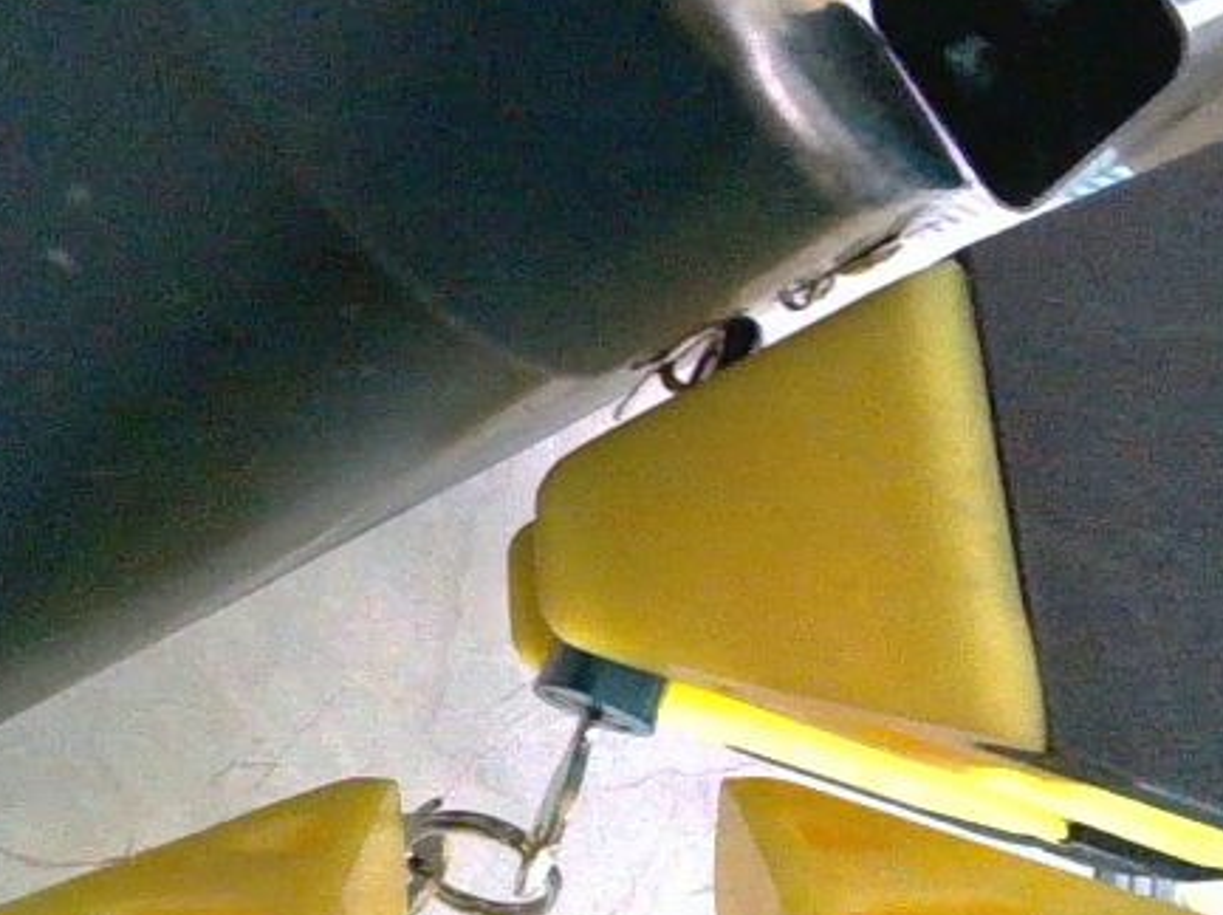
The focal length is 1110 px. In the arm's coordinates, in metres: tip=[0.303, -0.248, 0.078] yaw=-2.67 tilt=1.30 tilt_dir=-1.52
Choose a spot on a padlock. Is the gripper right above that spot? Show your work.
Padlock: pixel (611, 698)
Where the gripper would land: (561, 838)
Error right in the picture ≈ -0.002 m
Error up in the picture ≈ 0.010 m
Picture right, in the arm's axes = (cos(yaw), sin(yaw)) = (cos(-2.67), sin(-2.67)) = (-0.891, -0.454)
Picture up, in the arm's axes = (-sin(yaw), cos(yaw)) = (0.454, -0.891)
Move = error right × picture right + error up × picture up = -0.002 × (-0.891, -0.454) + 0.010 × (0.454, -0.891) = (0.006, -0.008) m
Target = tip + move = (0.303, -0.248) + (0.006, -0.008) = (0.309, -0.256) m
Length of the move = √(0.006² + (-0.008)²) = 0.010 m
Lined up (within 0.02 m)? 0.010 < 0.02, so yes
